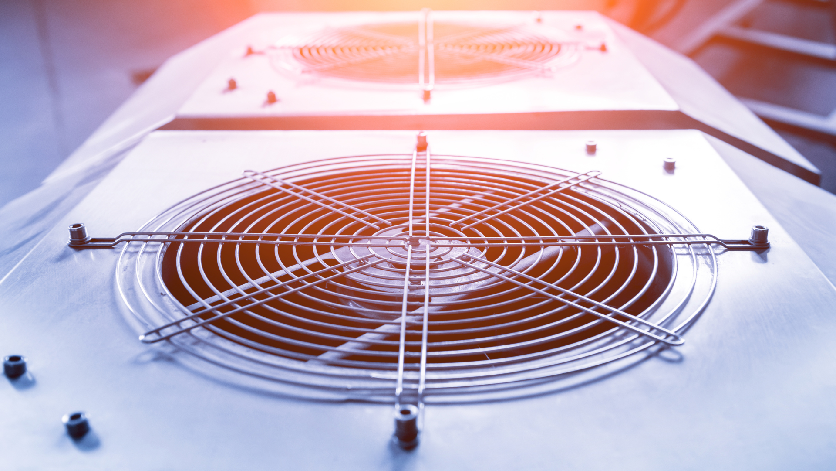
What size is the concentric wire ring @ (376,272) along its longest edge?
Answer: About 54.8 centimeters.
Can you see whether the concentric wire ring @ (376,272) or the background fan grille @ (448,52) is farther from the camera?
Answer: The background fan grille.
